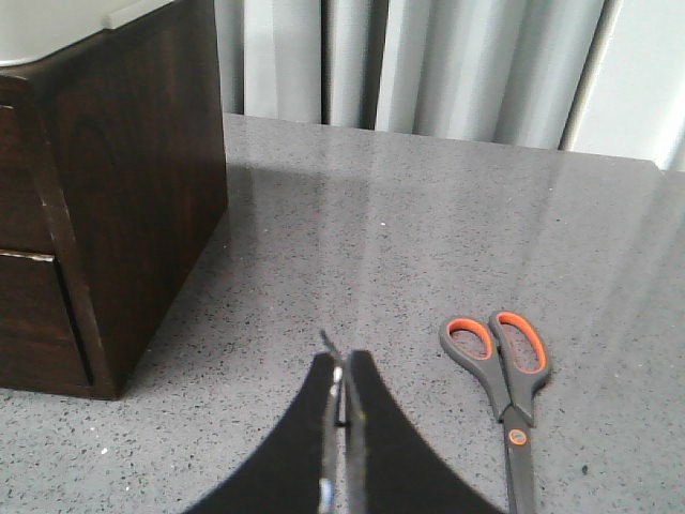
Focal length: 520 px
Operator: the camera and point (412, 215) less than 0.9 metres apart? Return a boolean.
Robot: true
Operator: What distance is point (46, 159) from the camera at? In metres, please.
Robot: 0.238 metres
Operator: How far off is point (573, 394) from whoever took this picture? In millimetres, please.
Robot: 370 millimetres
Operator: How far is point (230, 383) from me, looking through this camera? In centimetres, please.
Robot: 35.6 centimetres
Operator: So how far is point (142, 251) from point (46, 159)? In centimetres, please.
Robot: 11.4 centimetres
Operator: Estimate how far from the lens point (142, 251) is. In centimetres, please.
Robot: 34.4 centimetres
